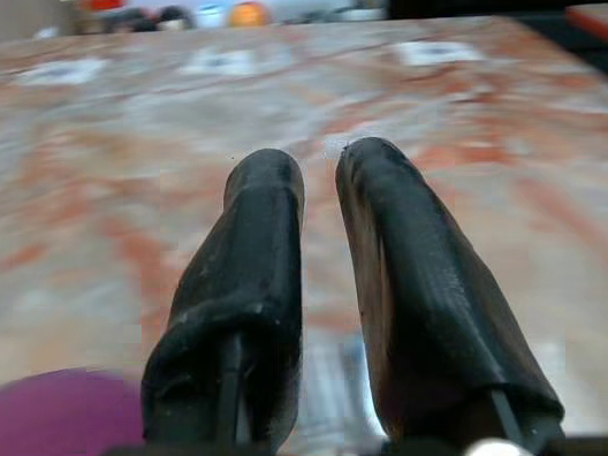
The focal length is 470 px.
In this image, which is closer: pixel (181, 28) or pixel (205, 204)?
pixel (205, 204)
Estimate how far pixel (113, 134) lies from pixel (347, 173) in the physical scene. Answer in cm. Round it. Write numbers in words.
forty-three centimetres
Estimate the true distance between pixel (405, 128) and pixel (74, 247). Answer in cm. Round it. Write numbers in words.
thirty centimetres
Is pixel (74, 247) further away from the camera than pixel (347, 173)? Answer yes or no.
yes
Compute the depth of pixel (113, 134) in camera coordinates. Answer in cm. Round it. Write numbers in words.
forty-six centimetres
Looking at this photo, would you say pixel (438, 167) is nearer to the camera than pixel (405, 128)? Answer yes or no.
yes
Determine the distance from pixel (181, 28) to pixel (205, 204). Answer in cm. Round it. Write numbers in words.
one hundred nine centimetres
